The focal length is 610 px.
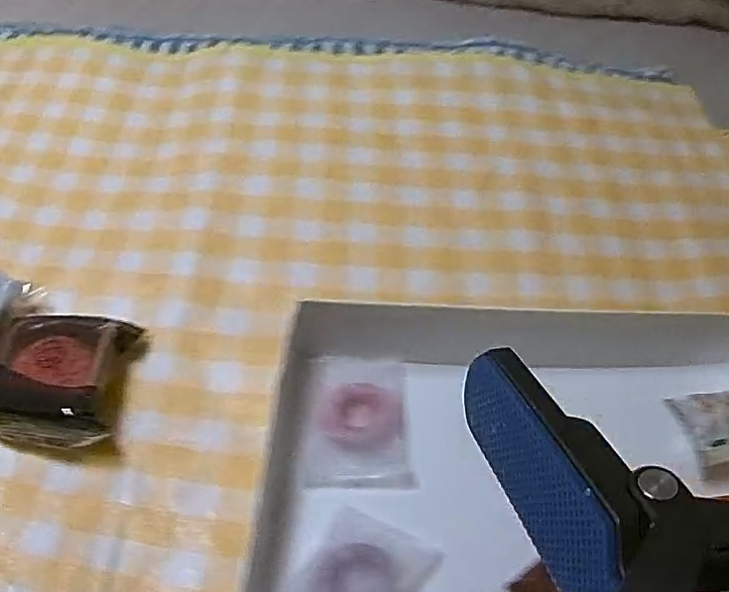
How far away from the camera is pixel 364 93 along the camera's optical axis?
1.646 feet

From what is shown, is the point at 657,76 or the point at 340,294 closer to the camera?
the point at 340,294

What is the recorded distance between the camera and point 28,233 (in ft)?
1.230

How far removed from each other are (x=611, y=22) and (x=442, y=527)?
2.165 feet

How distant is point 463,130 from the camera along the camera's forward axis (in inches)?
19.11

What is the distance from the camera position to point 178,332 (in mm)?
350

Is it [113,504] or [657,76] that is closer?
[113,504]

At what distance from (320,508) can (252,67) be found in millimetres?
381

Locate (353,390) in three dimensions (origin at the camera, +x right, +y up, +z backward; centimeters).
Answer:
(-0.5, -5.2, -33.5)

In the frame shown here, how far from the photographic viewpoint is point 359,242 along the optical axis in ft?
1.331

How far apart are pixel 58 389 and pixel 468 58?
446 mm

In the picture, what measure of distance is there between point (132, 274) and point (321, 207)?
13.7 centimetres

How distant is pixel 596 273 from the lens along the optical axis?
41.1 cm

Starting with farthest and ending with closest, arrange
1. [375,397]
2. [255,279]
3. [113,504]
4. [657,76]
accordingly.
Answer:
[657,76] > [255,279] > [375,397] > [113,504]

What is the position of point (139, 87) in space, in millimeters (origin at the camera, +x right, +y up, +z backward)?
(-193, 180, -483)

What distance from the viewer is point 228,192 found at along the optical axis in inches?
16.52

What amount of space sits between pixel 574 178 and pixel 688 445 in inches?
8.99

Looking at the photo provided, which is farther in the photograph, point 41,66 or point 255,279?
point 41,66

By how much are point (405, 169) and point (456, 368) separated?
0.169 metres

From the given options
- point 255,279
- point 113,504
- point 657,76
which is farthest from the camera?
point 657,76

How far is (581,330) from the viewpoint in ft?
1.119

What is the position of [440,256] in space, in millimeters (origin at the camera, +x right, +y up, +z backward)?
(51, 25, -407)

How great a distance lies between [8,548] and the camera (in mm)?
253
